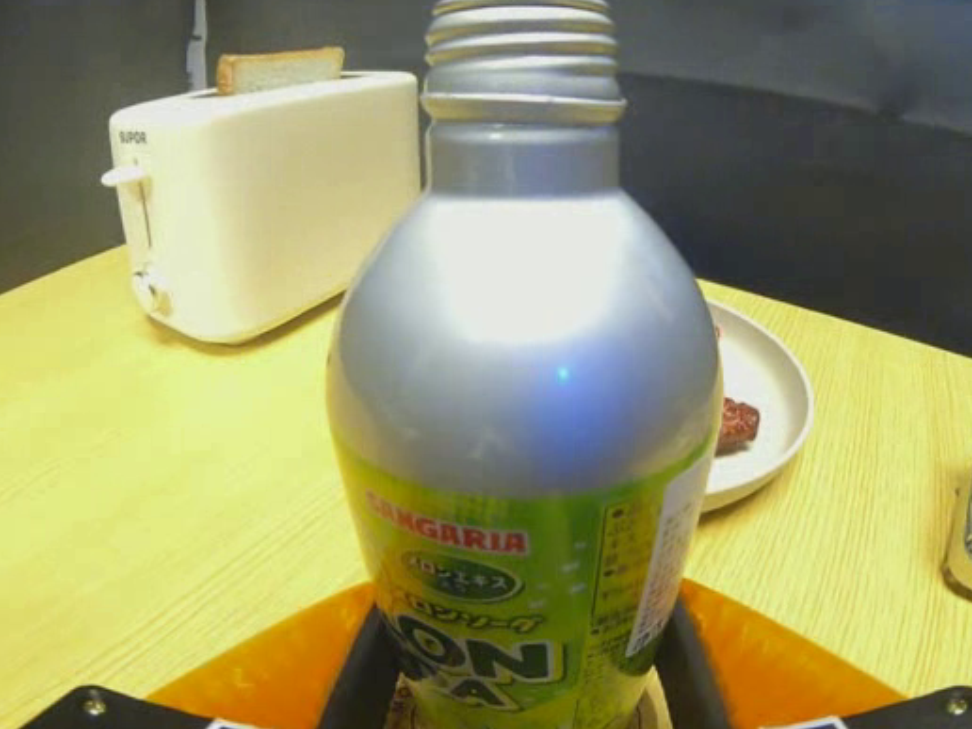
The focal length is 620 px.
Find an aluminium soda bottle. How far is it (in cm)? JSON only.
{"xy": [524, 362], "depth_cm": 7.4}
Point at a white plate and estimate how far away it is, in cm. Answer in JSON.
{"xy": [767, 385], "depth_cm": 29.0}
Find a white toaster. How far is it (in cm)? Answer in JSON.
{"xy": [264, 178], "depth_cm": 33.7}
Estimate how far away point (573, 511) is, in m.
0.079
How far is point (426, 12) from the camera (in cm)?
59.7
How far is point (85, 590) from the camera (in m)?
0.182
